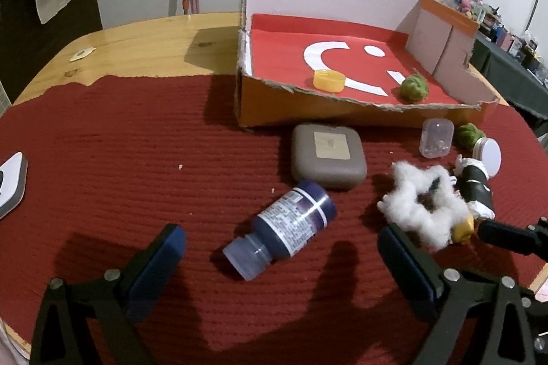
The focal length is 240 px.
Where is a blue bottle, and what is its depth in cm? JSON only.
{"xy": [286, 225], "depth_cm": 10.7}
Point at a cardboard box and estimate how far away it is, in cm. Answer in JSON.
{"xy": [307, 19], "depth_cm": 28.9}
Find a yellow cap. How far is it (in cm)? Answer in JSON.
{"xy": [326, 79], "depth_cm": 20.7}
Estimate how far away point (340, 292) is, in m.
0.108
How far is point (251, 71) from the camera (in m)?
0.229
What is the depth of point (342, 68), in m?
0.250
